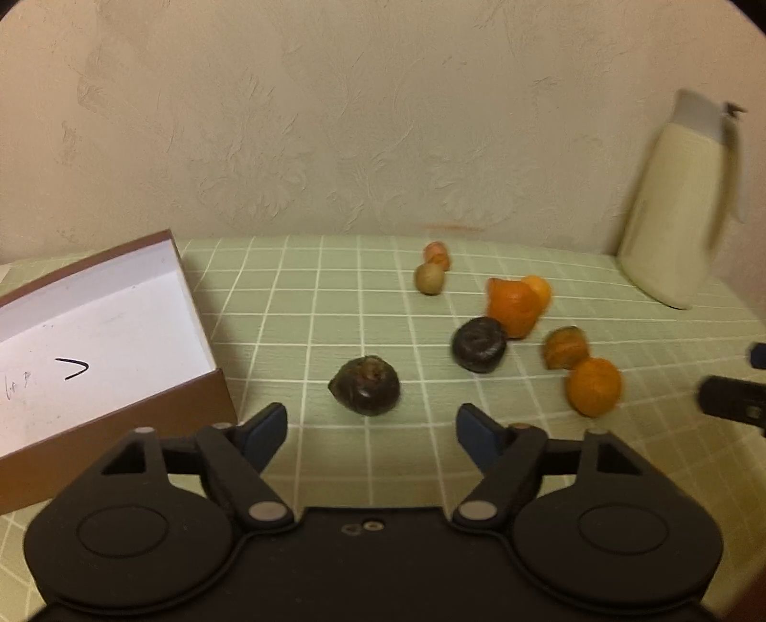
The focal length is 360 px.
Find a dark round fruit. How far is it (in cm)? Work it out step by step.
Pixel: (479, 339)
Opposite edges: (453, 334), (504, 353)
Apparent size = sqrt((504 - 453)^2 + (353 - 334)^2) = 54 px
True size: about 3.6 cm
Depth = focal length * true size / apparent size = 360 * 3.6 / 54 = 24.0 cm
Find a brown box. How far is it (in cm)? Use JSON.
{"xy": [105, 350], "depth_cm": 22.3}
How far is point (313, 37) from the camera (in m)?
0.267
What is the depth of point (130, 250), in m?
0.273
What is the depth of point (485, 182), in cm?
38.1
